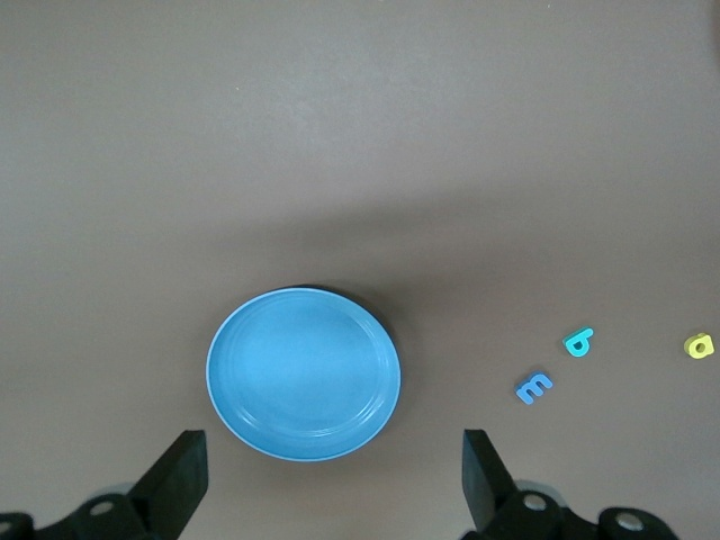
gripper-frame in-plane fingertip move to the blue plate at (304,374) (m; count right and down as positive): (-0.05, 0.07)
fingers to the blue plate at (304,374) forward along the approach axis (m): 0.29
